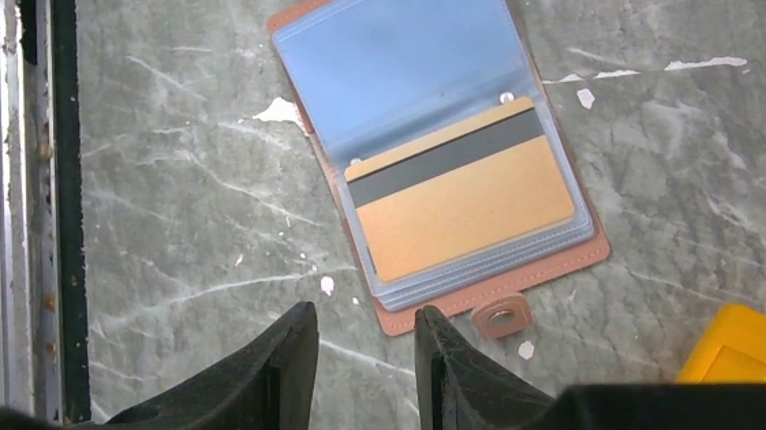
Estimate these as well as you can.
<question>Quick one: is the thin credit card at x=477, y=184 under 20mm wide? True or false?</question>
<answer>False.</answer>
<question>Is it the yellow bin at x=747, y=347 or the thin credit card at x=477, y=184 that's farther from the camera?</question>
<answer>The thin credit card.</answer>
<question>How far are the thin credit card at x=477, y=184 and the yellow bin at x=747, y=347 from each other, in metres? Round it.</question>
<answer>About 0.11m.</answer>
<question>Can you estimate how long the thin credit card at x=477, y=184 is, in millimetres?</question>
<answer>About 85mm.</answer>
